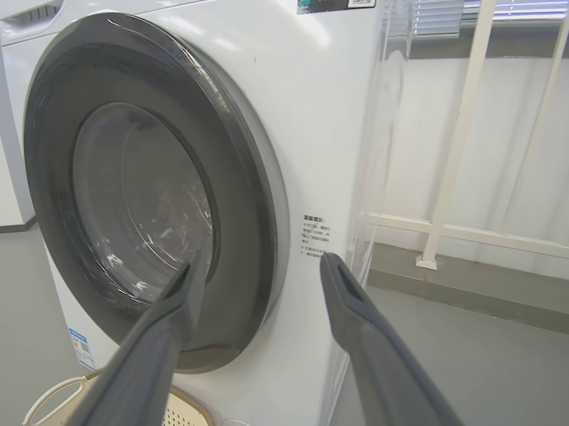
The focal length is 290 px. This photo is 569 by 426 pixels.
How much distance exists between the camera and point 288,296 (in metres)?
0.35

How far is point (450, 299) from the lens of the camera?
104.2 cm

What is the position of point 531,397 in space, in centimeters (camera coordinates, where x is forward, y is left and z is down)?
(70.4, -58.3, 43.5)

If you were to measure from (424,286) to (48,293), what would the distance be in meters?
1.31

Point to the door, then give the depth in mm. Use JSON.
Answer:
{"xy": [54, 178], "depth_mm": 435}

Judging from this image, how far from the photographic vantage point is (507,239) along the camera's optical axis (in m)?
1.00

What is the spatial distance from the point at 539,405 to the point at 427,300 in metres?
0.42

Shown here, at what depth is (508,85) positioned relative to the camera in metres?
0.91

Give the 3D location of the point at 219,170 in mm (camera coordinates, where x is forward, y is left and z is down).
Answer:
(305, 70, -46)

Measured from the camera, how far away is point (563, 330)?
0.95 meters

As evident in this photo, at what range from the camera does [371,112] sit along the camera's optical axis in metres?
0.29

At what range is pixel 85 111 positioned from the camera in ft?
1.22

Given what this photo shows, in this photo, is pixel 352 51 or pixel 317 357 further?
pixel 317 357

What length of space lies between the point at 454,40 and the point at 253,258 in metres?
0.99

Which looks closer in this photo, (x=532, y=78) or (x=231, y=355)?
(x=231, y=355)

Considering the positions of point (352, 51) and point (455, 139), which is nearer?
point (352, 51)

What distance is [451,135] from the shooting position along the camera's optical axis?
0.97 m

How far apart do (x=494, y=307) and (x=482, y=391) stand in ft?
1.25

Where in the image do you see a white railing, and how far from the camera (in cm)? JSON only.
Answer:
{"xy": [457, 144], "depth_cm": 90.1}
